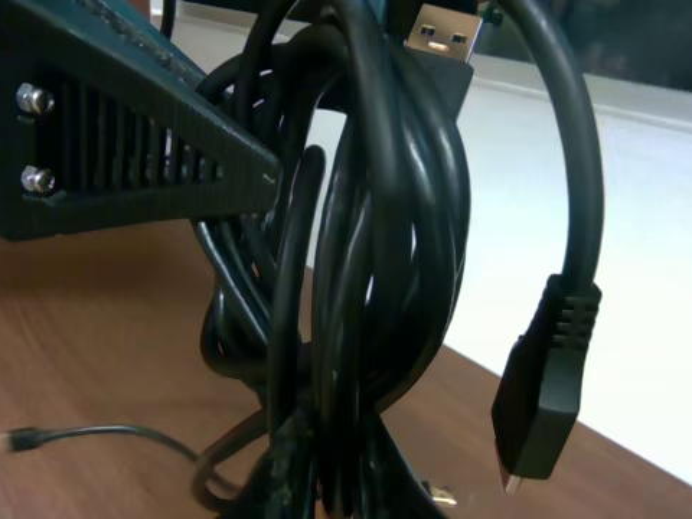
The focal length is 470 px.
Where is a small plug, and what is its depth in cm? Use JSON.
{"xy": [537, 402], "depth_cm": 9.9}
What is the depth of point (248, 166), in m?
0.12
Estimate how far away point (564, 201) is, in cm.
52.4
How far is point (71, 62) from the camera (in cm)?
10.7
